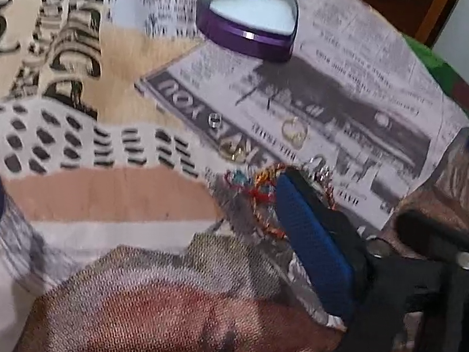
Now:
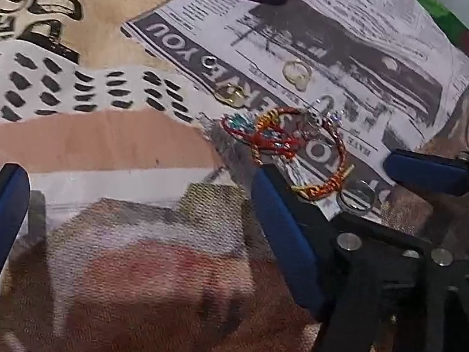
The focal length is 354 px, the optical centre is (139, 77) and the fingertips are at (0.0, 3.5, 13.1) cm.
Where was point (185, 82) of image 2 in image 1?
[193, 139]
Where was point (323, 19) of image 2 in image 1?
[322, 77]
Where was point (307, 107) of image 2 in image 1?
[301, 164]
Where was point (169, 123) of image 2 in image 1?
[178, 179]
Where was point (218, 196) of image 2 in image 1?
[218, 245]
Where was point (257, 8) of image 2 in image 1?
[261, 66]
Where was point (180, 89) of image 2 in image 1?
[187, 147]
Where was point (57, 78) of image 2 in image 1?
[78, 134]
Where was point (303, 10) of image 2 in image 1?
[303, 68]
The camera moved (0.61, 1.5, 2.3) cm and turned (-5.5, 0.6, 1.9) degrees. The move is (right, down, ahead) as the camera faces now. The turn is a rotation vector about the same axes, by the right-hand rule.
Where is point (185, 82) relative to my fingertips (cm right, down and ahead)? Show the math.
Match in image 1: (193, 139)
Lens distortion: small
With the camera's turn undone = (193, 139) rotated by (5.5, -0.6, -1.9) degrees = (190, 103)
Shift in y = 103 - 82 = 21 px
Pixels from centre = 103 - 77 = 26 px
Depth = (focal length * move down - pixels from centre * move ahead) / shift = (354 * 1.5 - 26 * 2.3) / 21 = (531 - 59.8) / 21 = 471.2 / 21 = 22.4 cm
Right of the camera = (x - centre x) * depth / focal length = (185 - 139) * 22.4 / 354 = 2.9 cm
Down from the camera = (y - centre y) * depth / focal length = (82 - 77) * 22.4 / 354 = 0.3 cm
From the fingertips = (right, down, depth) - fingertips = (2.9, 0.3, 22.4) - (0.0, 3.5, 13.1) = (2.9, -3.2, 9.3) cm
Between the fingers? no
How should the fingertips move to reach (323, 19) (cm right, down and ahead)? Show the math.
Match in image 1: (322, 77)
Lens distortion: too large to triangulate
Depth by eye: about 26.0 cm
Right of the camera: about 15.1 cm
Down from the camera: about -4.7 cm
From the fingertips = (right, down, depth) - fingertips = (15.1, -4.7, 26.0) - (0.0, 3.5, 13.1) = (15.1, -8.2, 12.9) cm
Between the fingers? no
